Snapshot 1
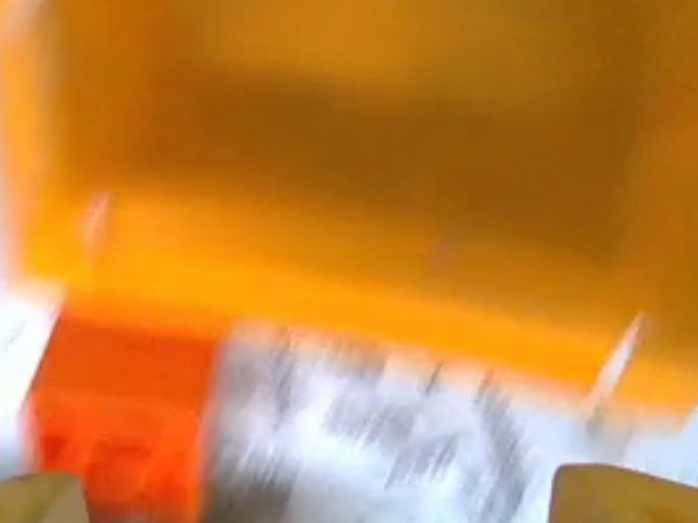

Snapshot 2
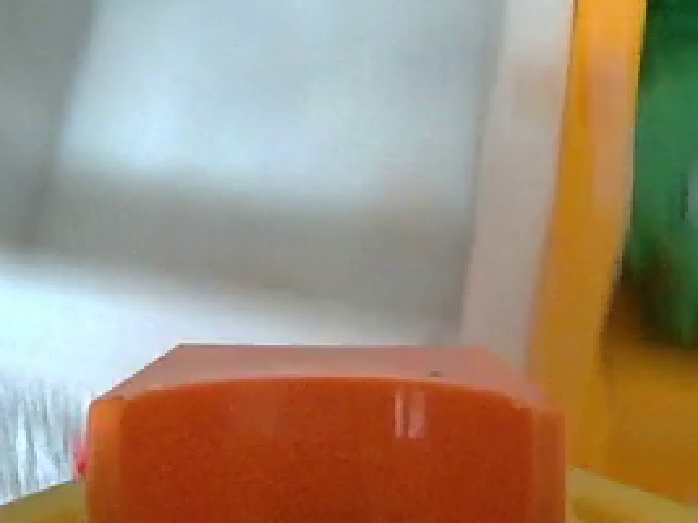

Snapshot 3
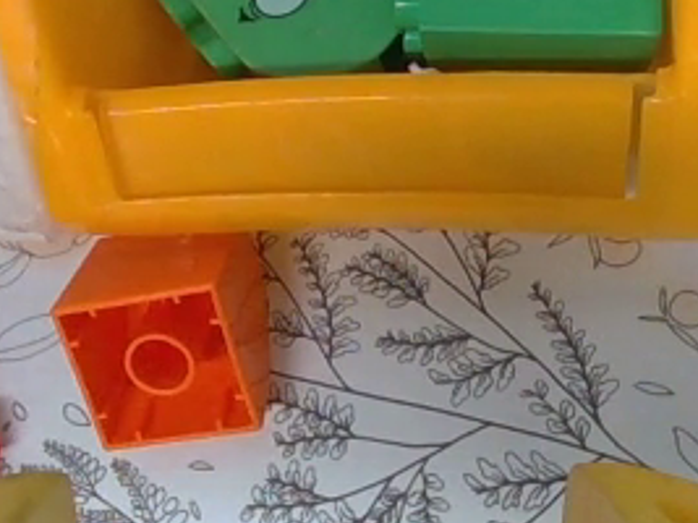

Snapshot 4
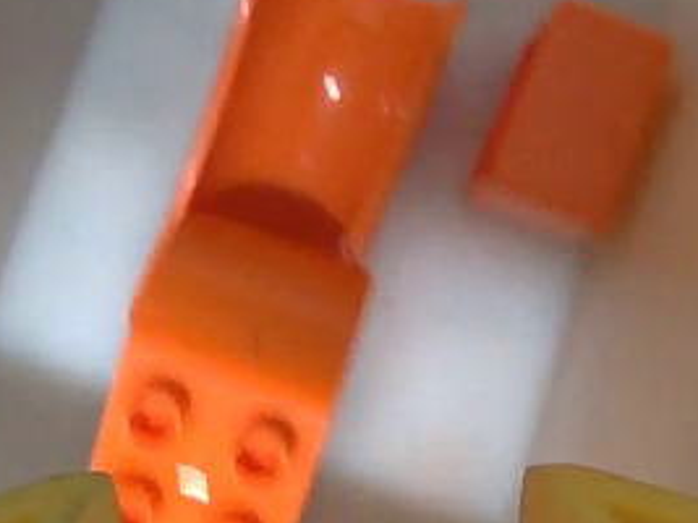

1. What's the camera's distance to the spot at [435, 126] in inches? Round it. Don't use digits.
seven inches
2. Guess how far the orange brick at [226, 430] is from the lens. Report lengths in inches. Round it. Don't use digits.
six inches
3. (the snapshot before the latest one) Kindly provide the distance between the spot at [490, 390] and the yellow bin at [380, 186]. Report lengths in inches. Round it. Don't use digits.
two inches
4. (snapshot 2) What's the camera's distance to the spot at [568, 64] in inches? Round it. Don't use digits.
six inches
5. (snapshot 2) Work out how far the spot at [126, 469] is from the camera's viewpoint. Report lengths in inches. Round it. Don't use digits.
three inches
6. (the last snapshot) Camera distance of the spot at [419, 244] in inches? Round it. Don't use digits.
seven inches
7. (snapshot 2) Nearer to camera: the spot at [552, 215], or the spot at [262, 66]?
the spot at [552, 215]
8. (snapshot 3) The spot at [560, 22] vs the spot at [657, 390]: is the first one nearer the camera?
yep
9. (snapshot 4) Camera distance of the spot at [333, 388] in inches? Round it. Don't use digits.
six inches
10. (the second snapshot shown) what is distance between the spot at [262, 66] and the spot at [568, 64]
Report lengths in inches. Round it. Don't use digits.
four inches
